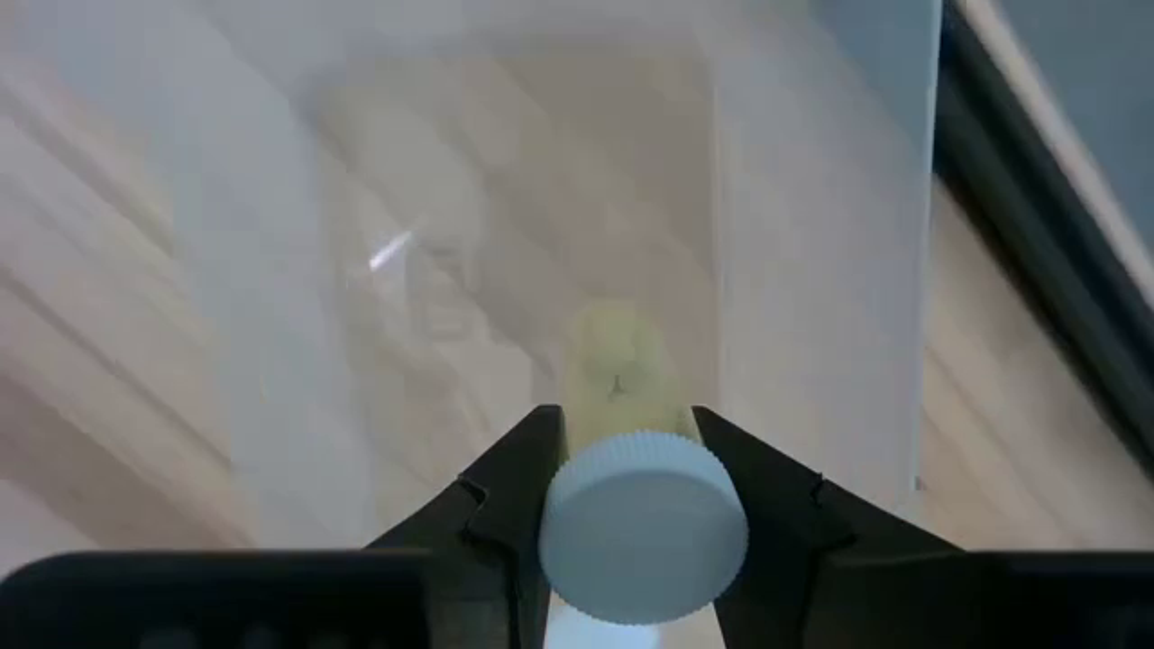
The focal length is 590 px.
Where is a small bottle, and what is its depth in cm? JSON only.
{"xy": [642, 521], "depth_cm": 7.4}
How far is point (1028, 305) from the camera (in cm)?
20.0
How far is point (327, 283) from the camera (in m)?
0.18
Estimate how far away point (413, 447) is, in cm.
19.4
